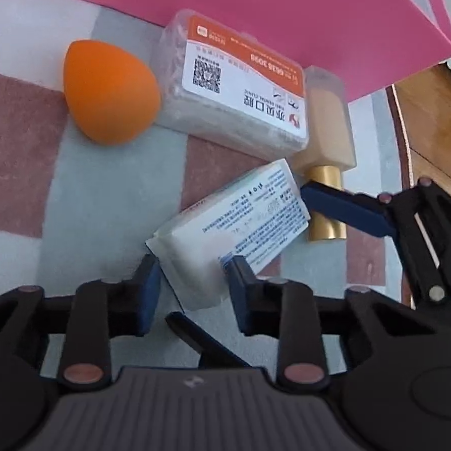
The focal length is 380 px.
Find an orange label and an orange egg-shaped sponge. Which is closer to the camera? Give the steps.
Orange label: at (233, 93), depth ≈ 17.9 cm
Orange egg-shaped sponge: at (110, 98), depth ≈ 14.6 cm
Compare the depths: 14.6 < 17.9
Closer: orange egg-shaped sponge
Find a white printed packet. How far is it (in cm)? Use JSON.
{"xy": [238, 229], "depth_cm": 16.9}
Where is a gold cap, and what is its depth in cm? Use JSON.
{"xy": [326, 178], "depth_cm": 21.3}
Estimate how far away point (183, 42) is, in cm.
17.4
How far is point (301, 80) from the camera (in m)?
0.21
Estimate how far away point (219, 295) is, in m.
0.15
